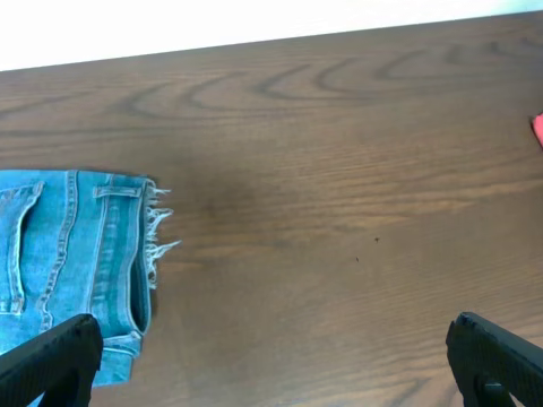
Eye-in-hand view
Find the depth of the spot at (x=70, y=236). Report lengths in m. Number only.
0.367
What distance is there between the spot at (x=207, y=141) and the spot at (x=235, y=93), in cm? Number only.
9.6
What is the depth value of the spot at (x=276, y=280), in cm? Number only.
42.7
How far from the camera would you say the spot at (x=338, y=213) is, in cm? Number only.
47.1
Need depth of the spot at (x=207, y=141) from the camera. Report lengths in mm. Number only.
504
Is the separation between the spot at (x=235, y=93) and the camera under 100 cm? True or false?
True
